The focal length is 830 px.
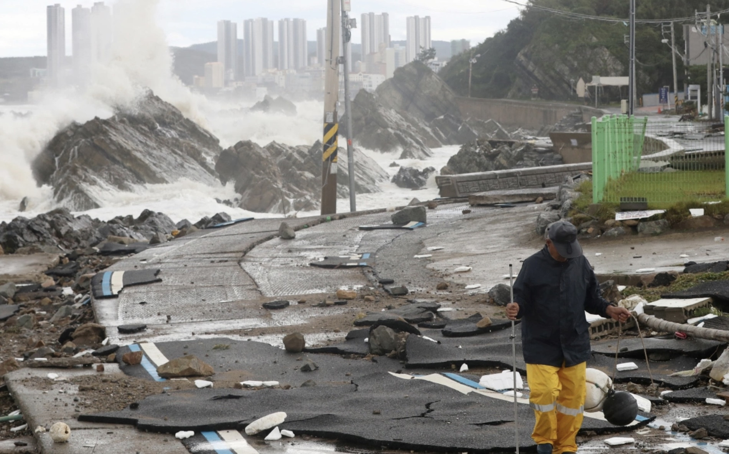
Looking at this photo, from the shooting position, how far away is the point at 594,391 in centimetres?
523

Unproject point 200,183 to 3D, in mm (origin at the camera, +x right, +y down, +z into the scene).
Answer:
(-8017, -2152, 40844)

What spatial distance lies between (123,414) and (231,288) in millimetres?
5768

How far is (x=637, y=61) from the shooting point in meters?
74.4

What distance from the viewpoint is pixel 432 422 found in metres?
5.68

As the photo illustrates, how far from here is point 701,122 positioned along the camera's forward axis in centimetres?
3469

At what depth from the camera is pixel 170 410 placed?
20.3 ft

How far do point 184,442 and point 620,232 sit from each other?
30.3 ft

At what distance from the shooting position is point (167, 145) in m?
43.7

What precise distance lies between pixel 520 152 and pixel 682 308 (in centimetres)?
2924

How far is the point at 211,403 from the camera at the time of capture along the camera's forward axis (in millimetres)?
6363

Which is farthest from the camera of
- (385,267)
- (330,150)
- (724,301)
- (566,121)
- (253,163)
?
(566,121)

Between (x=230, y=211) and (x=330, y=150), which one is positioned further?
(x=230, y=211)

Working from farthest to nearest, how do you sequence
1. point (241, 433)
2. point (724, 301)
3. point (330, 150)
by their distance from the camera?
point (330, 150), point (724, 301), point (241, 433)

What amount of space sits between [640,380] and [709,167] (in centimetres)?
854

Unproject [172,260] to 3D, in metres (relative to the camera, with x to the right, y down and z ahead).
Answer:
(-3.26, 0.58, 14.14)

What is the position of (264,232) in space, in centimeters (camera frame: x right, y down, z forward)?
(-201, 12, 1684)

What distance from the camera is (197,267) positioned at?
13438mm

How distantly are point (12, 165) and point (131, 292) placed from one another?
30786 millimetres

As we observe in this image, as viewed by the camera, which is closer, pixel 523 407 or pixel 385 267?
pixel 523 407

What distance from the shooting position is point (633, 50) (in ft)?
105

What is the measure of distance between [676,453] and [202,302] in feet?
24.3

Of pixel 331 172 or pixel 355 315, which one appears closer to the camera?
pixel 355 315
